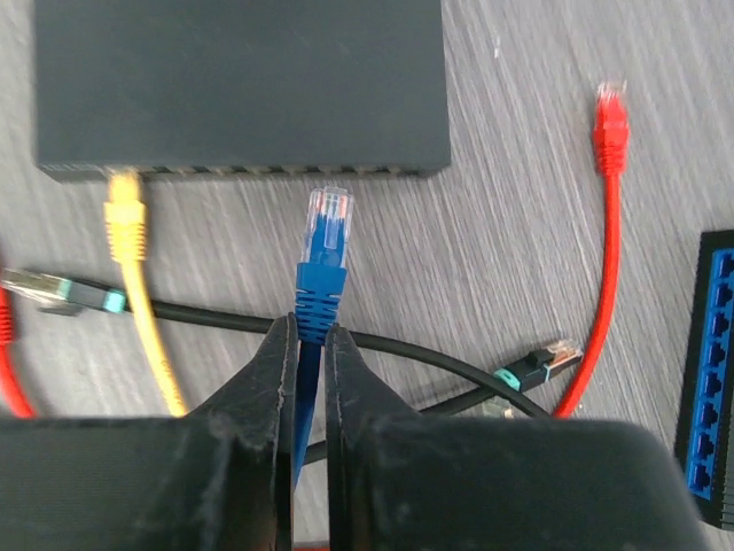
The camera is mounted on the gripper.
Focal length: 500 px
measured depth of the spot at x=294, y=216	213 mm.
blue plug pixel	x=328, y=229
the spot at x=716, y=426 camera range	243 mm.
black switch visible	Y.
